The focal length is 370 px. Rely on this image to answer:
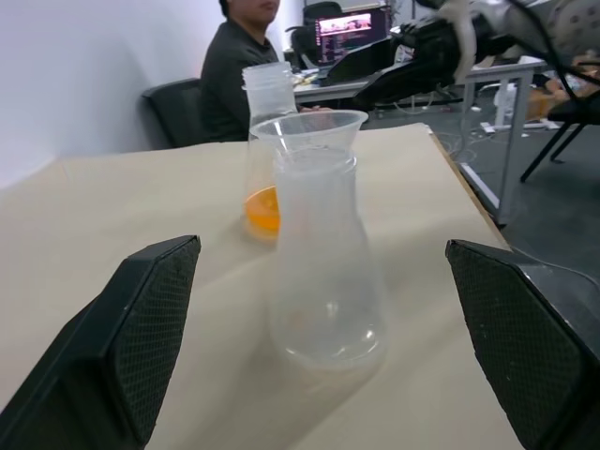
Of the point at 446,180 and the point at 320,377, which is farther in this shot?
the point at 446,180

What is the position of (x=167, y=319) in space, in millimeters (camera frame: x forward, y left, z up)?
(76, 28, -20)

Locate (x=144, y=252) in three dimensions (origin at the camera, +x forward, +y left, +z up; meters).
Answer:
(0.079, 0.034, -0.006)

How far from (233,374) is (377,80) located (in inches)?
10.37

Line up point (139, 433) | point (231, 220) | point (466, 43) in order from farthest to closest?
point (231, 220) → point (466, 43) → point (139, 433)

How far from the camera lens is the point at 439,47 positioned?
12.24 inches

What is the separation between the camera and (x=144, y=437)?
66mm

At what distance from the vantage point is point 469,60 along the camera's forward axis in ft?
1.04

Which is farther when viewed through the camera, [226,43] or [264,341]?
[226,43]

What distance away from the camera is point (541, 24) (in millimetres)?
313

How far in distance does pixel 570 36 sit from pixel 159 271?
393 millimetres

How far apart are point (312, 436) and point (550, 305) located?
0.552 ft

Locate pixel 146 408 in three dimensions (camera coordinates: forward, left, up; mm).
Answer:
(67, 28, -34)

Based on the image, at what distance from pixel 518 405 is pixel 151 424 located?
0.232ft

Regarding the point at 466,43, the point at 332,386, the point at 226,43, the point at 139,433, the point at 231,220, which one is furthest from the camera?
the point at 226,43

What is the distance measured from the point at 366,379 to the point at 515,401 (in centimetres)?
16.1

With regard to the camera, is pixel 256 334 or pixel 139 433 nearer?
pixel 139 433

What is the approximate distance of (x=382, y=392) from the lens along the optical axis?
21.1 cm

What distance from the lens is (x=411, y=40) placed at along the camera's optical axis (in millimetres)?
316

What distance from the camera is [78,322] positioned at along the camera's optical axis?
0.06 metres

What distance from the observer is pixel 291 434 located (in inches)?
7.70

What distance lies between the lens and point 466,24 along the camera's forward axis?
1.018 ft

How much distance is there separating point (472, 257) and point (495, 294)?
1.5 centimetres
